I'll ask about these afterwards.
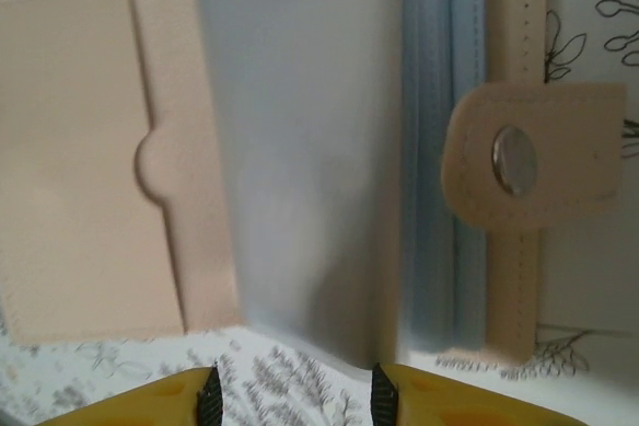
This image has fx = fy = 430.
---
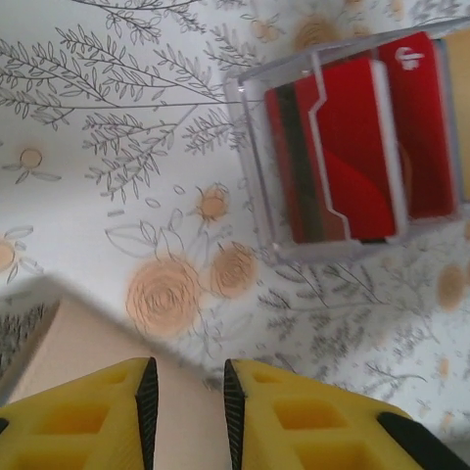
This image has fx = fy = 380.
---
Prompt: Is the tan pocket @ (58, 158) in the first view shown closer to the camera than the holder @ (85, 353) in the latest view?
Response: yes

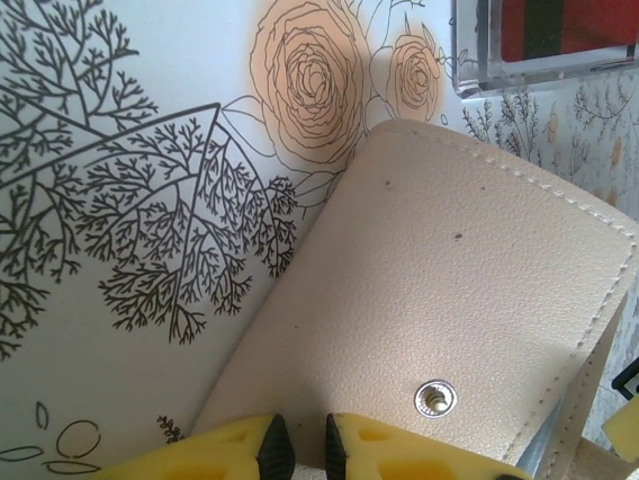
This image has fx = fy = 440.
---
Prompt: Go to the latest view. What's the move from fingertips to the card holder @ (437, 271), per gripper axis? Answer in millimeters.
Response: 27 millimeters right, 33 millimeters up, 11 millimeters forward

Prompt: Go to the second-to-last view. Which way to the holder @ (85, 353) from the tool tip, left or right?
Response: left

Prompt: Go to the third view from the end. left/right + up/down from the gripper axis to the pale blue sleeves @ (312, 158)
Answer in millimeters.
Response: 4 millimeters right, 42 millimeters up

